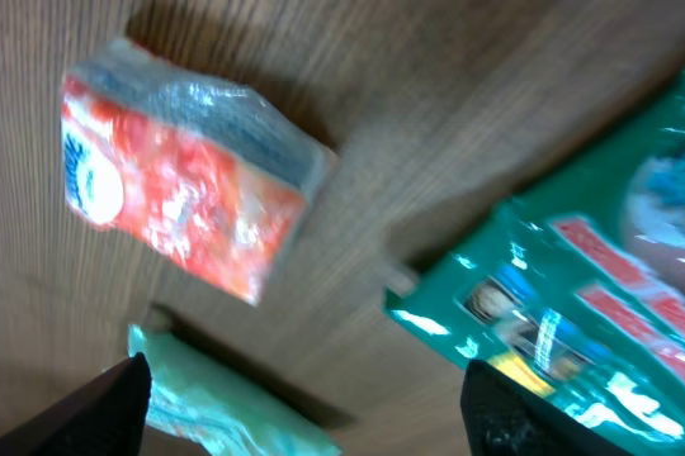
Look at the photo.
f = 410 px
depth of the large green package (cm): 11.1
width of the small red-and-white packet in scene (cm): 6.7
